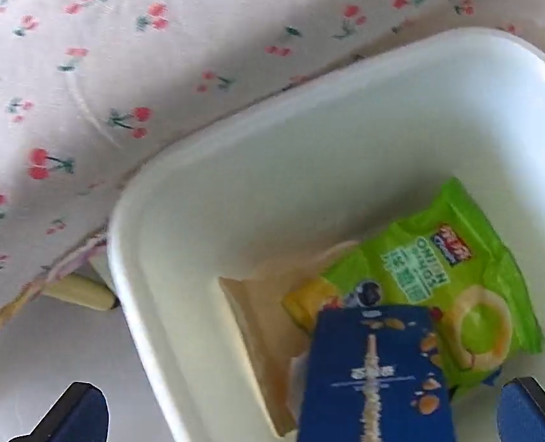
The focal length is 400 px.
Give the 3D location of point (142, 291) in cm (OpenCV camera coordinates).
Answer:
(-5.7, 3.0, 18.8)

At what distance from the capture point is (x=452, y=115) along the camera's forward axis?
0.744 ft

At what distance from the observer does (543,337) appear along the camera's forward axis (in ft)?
0.83

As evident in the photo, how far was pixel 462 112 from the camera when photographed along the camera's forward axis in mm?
225

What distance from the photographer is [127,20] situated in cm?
15.5

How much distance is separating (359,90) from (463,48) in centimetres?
5.6

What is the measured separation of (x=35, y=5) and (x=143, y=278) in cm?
13.5

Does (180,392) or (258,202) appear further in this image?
(258,202)

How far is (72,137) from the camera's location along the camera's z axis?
0.517ft

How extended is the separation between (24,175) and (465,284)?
0.27 metres

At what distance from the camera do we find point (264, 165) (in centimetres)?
19.5

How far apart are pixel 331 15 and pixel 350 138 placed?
65 millimetres

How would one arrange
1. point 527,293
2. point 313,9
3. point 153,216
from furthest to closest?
point 527,293, point 153,216, point 313,9

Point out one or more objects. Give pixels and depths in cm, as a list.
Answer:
- white bin (434,98): 20.9 cm

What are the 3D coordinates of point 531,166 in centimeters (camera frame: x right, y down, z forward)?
(14.0, -3.1, 21.5)

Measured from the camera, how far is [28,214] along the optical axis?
6.13 inches

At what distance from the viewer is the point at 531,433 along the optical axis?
3.20 inches

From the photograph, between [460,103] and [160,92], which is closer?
[160,92]
